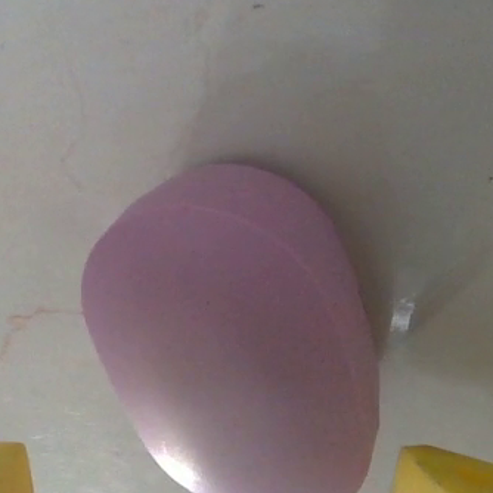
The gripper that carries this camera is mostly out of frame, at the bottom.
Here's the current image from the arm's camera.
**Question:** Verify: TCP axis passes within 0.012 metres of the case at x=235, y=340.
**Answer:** no

